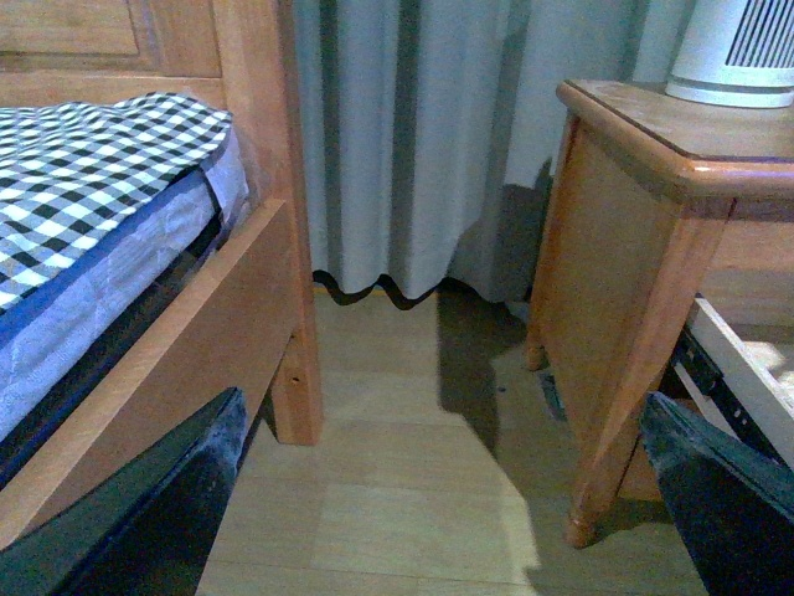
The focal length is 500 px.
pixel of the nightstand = (620, 250)
